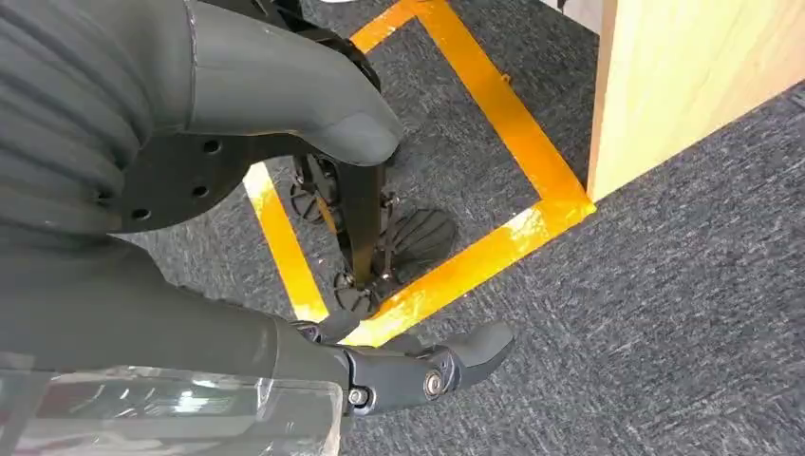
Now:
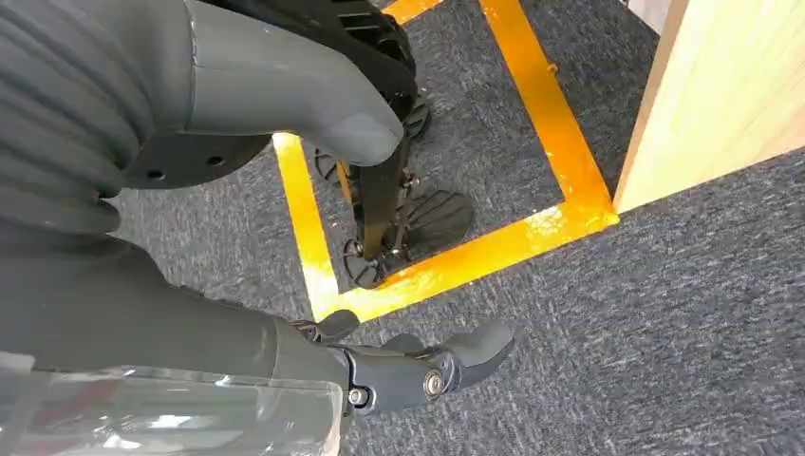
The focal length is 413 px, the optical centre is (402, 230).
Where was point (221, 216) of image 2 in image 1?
[203, 273]
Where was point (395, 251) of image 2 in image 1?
[385, 276]
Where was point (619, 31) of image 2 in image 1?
[560, 36]
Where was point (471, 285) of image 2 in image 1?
[466, 297]
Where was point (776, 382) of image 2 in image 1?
[776, 337]
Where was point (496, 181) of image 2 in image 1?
[472, 192]
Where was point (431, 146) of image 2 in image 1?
[403, 170]
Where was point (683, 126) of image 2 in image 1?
[638, 104]
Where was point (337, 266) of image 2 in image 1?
[329, 302]
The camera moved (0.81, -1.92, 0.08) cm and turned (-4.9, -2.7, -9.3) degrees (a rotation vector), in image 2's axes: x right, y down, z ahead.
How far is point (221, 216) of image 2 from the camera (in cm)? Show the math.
Same point in image 1: (203, 273)
Lens distortion: small
Without the rotation = (203, 273) rotated by (4.9, 2.7, 9.3) degrees = (225, 207)
Shift in y = 207 − 216 = -9 px, too small to triangulate
Estimated depth ≈ 87.0 cm
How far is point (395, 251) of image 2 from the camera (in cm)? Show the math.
Same point in image 1: (385, 276)
Lens distortion: small
Without the rotation = (385, 276) rotated by (4.9, 2.7, 9.3) degrees = (400, 239)
Shift in y = 239 − 251 = -12 px
Pixels from centre = 239 − 230 = 9 px
Depth = (focal length × move down − pixels from centre × move ahead) / shift = (413 × (-1.92) − 9 × 0.08) / (-12) = (-792.96 − 0.72) / (-12) = -793.68 / (-12) = 66.1 cm
